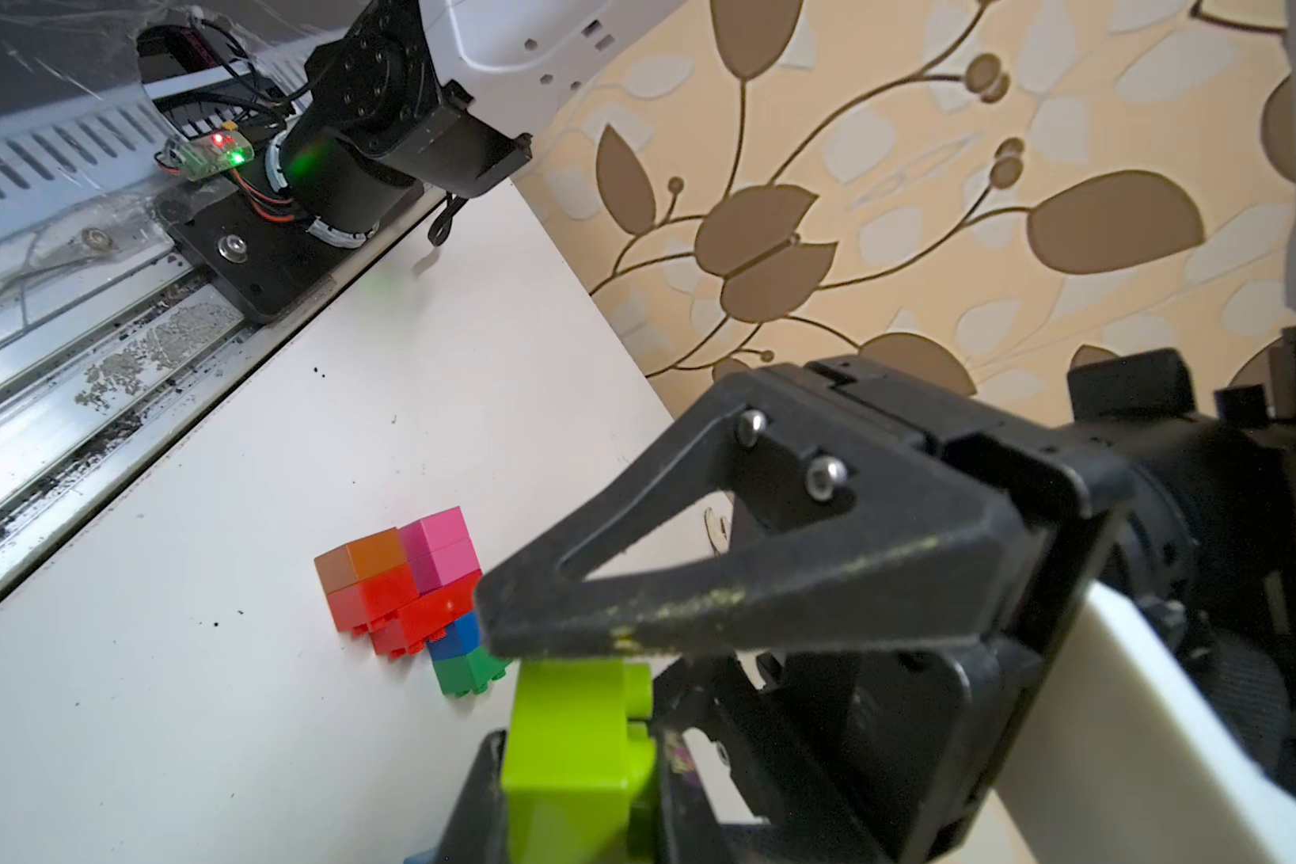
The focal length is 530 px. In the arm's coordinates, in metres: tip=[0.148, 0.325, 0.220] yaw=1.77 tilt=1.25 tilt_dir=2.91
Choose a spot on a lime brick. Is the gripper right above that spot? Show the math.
Lime brick: pixel (569, 789)
Where the gripper would land: (151, 799)
Gap right in the image ≈ -0.017 m (measured in the arm's xy plane; from this camera angle, the point appears right of the landing spot)
Gap up in the image ≈ -0.004 m
Image right, in the arm's axes = (cos(yaw), sin(yaw)) = (cos(1.77), sin(1.77)) = (-0.198, 0.980)
Image up, in the arm's axes = (-sin(yaw), cos(yaw)) = (-0.980, -0.198)
Move = gap right * image right + gap up * image up = -0.017 * (-0.198, 0.980) + (-0.004) * (-0.980, -0.198) = (0.007, -0.016) m
Goal = tip + move = (0.148, 0.325) + (0.007, -0.016) = (0.155, 0.309) m
Length of the move = sqrt(0.007^2 + (-0.016)^2) = 0.017 m
Lined up (within 0.02 m)? 0.017 < 0.02, so yes
